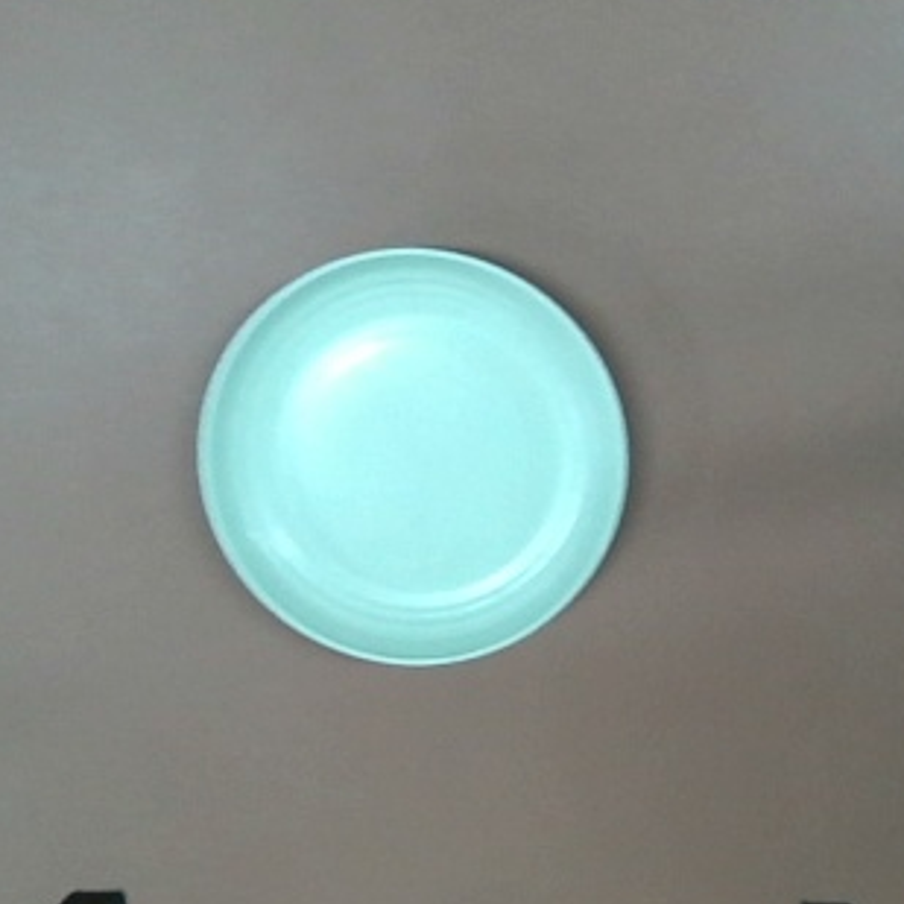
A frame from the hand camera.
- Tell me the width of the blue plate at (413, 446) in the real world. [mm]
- About 200 mm across.
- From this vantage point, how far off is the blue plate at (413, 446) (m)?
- Roughly 0.554 m.
